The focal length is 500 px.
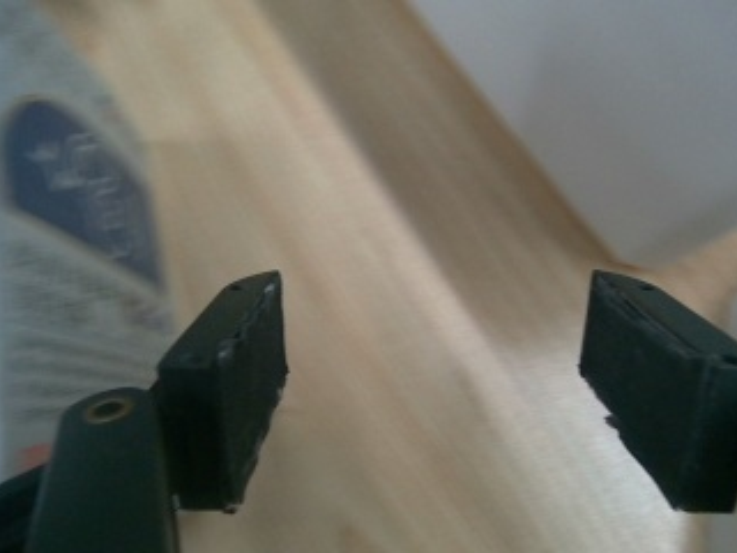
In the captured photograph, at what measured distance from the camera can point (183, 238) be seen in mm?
187

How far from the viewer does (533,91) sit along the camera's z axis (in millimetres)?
155

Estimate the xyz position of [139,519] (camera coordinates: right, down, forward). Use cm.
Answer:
(-2.2, 2.4, 5.0)

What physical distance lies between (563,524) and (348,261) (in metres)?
0.109

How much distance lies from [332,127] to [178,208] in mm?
66

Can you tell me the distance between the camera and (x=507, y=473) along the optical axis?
0.511 feet

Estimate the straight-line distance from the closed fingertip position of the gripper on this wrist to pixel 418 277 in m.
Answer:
0.064

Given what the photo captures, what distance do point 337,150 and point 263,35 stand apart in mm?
64

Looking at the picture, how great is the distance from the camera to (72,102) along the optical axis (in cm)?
14.7

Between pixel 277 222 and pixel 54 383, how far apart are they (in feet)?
0.325

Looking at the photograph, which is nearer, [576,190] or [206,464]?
[206,464]

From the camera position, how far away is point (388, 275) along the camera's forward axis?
0.177 metres

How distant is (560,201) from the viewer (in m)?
0.178

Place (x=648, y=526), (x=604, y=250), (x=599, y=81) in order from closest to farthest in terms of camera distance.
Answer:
1. (x=599, y=81)
2. (x=648, y=526)
3. (x=604, y=250)

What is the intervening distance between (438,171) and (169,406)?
0.140m

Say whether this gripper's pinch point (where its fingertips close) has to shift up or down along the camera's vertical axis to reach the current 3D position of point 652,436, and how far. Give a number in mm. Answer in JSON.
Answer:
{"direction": "down", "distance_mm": 19}

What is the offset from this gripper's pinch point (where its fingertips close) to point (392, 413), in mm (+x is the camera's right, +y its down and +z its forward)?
(-6, 38, 52)

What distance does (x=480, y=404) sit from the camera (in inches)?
6.38

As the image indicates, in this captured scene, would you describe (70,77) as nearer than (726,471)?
No

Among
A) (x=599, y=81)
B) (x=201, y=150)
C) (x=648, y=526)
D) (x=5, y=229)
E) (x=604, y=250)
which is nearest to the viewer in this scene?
(x=5, y=229)

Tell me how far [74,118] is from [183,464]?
118 millimetres

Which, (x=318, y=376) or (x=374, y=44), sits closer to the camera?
(x=318, y=376)

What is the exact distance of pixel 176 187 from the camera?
193 millimetres

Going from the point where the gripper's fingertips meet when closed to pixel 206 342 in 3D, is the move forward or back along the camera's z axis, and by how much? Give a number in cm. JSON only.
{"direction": "back", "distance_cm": 3.7}

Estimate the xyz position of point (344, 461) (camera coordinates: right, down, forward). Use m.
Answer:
(-0.008, 0.059, 0.161)

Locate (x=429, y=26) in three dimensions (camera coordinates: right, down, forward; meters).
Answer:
(0.025, -0.100, 0.198)

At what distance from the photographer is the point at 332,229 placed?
7.21 inches
